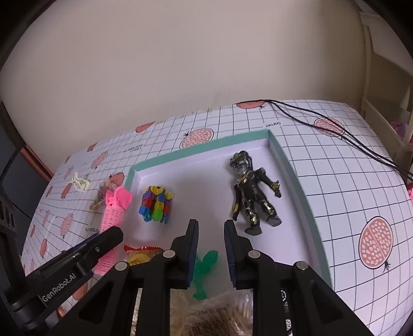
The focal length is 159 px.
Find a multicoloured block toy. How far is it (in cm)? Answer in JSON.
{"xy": [156, 207], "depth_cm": 17.7}
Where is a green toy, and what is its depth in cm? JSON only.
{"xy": [205, 269], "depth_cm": 14.0}
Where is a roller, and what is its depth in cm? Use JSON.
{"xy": [114, 214], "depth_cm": 15.3}
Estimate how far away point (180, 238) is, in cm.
9.6
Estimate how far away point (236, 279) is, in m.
0.063
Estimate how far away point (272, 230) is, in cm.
15.3
